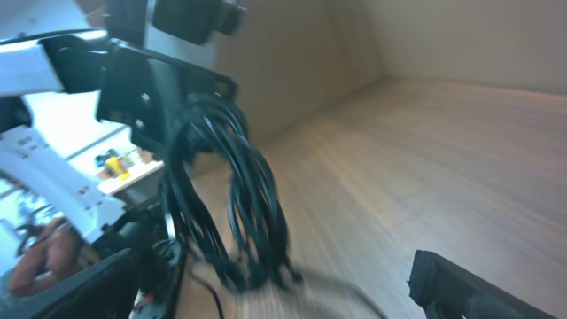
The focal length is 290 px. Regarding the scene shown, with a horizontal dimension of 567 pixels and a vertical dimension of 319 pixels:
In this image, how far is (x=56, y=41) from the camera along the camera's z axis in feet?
0.899

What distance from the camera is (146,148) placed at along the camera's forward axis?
7.88 inches

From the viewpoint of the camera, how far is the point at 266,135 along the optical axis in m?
1.015

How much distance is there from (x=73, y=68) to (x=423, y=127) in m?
0.584

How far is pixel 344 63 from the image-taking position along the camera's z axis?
96.8 centimetres

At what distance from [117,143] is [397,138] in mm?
2404

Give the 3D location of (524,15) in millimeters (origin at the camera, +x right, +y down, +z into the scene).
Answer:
(409, -240, 477)

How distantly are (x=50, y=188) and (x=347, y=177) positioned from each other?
0.486 meters

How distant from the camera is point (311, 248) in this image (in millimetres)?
444

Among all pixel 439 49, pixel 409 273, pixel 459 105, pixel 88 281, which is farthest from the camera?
pixel 439 49

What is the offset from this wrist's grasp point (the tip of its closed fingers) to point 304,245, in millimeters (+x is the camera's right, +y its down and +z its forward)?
(38, 103, 364)

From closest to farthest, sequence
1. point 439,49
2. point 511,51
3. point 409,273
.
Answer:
point 409,273, point 511,51, point 439,49

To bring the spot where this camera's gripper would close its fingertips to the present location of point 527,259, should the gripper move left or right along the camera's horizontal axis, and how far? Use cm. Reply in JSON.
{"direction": "right", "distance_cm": 24.8}

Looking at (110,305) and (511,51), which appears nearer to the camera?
(110,305)

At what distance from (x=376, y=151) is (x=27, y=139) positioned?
1.931ft

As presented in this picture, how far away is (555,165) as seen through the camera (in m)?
0.361

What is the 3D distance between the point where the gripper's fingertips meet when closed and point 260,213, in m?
0.040

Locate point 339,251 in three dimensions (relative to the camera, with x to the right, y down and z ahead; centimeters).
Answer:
(8.5, 13.3, 41.3)

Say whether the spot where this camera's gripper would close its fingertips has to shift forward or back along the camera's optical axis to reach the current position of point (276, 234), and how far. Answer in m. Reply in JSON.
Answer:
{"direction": "forward", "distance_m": 0.040}

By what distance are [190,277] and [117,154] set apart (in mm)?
2032

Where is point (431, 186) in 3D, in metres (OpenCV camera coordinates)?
(0.229, 0.042, 0.433)

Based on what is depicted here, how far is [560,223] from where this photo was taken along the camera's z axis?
29.9 centimetres

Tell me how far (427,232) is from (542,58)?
38.6 cm

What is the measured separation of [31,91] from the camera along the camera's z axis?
322mm

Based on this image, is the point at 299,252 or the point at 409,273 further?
the point at 299,252

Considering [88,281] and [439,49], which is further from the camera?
[439,49]

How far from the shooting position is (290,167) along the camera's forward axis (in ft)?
2.379
